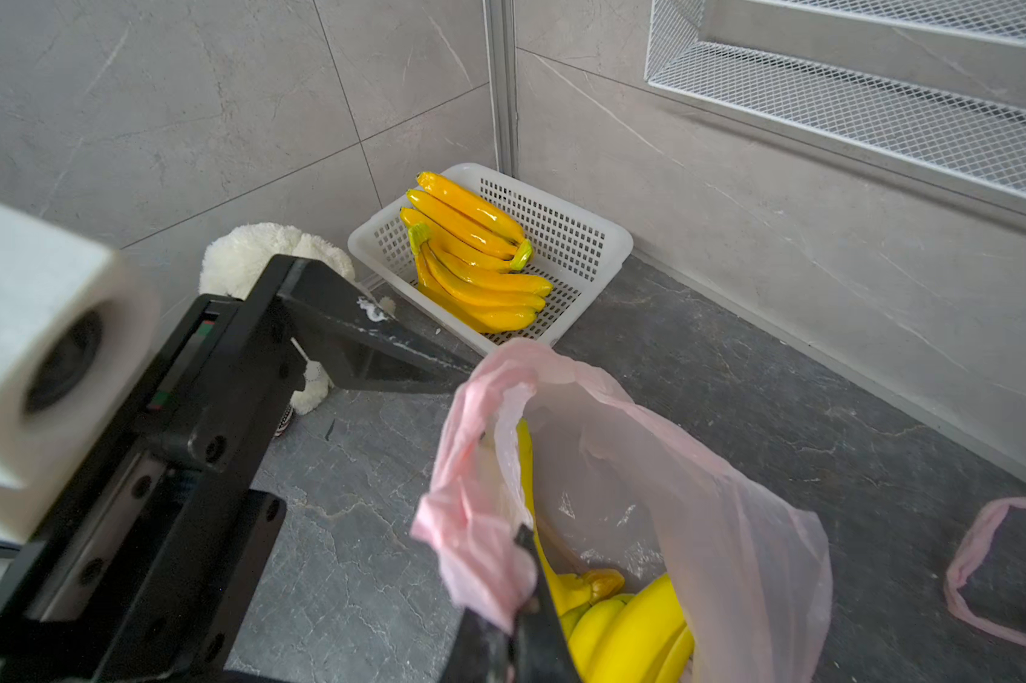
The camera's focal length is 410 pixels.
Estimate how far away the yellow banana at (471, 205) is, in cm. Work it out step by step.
Physical span ≈ 17.8 cm
Edge pixels: (419, 174), (524, 237)
Span in pixels = √((524 - 419)² + (237 - 174)²) = 122 px
Depth = focal length × physical span / span in pixels = 410 × 17.8 / 122 = 59.8 cm
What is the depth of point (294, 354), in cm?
16.7
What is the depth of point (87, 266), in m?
0.06
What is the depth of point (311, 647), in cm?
38.1
